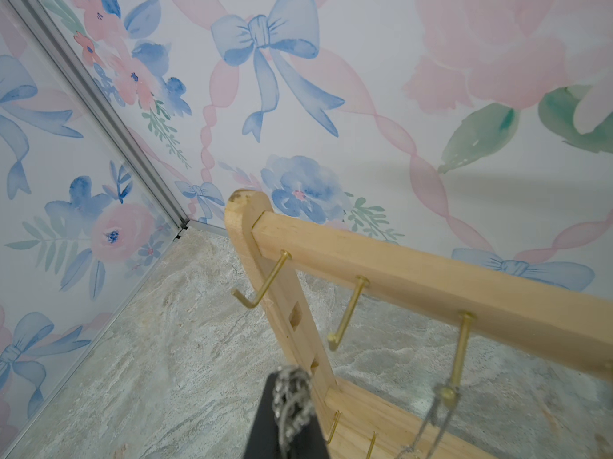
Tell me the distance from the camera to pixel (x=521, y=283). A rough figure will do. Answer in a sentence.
Measured from the camera, pixel (x=521, y=283) is 11cm away.
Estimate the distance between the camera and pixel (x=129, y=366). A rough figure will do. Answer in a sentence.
Judging by eye, pixel (x=129, y=366) is 52cm from the camera.
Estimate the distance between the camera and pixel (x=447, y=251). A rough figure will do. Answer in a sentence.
The camera is separated from pixel (x=447, y=251) by 44cm.
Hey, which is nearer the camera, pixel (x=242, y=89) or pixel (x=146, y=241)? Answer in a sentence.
Of pixel (x=242, y=89) and pixel (x=146, y=241), the camera is closer to pixel (x=242, y=89).
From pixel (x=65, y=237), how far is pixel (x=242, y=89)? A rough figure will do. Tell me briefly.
Straight-line distance, pixel (x=65, y=237) to pixel (x=242, y=89): 45cm.
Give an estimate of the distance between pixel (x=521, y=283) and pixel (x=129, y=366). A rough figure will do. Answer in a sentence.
The distance of pixel (x=521, y=283) from pixel (x=129, y=366) is about 61cm.
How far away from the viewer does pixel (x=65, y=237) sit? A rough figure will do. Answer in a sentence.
The distance from the camera to pixel (x=65, y=237) comes out to 55cm.
